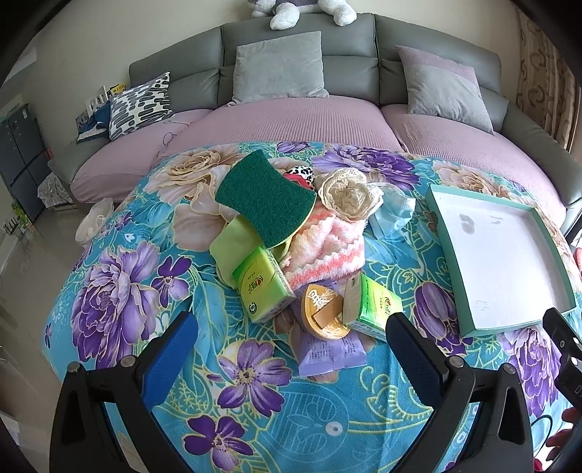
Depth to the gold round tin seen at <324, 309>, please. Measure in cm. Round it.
17

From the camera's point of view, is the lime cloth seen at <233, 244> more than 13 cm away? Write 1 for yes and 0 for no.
1

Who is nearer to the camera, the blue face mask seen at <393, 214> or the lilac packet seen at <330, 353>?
lilac packet

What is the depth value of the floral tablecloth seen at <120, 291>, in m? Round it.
0.24

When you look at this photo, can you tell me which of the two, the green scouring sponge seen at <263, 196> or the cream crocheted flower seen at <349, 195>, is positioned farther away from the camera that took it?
cream crocheted flower

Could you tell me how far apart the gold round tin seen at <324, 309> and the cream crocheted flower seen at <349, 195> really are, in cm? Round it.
15

